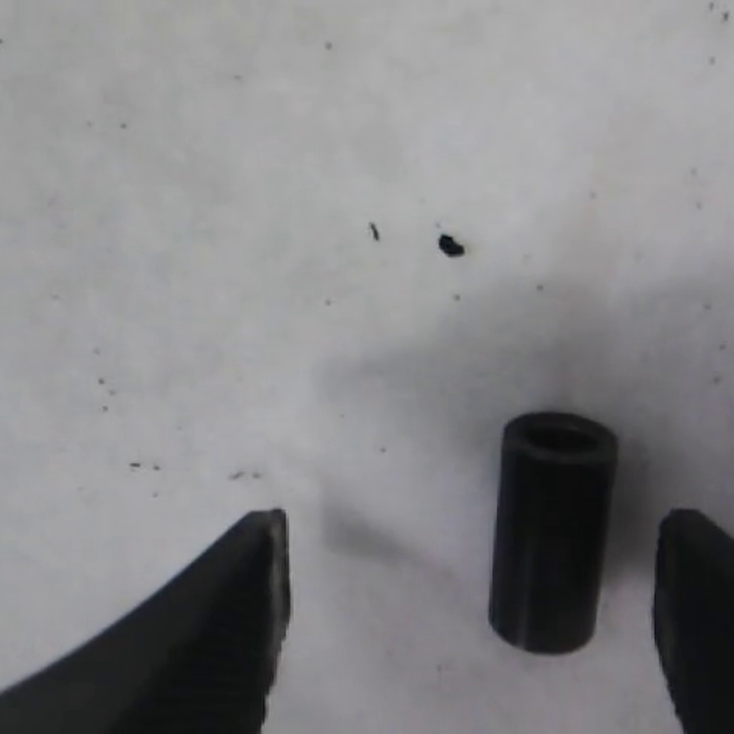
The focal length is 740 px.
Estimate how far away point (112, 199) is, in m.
0.126
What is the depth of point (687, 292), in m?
0.120
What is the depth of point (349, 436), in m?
0.135
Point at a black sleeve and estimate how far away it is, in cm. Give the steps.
Pixel: (555, 529)
Edges: (539, 653), (563, 413)
Span in the image = sqrt((563 - 539)**2 + (653 - 413)**2) = 241 px
True span ~ 3.9 cm
Distance = focal length * true span / span in the image = 740 * 3.9 / 241 = 12.0 cm
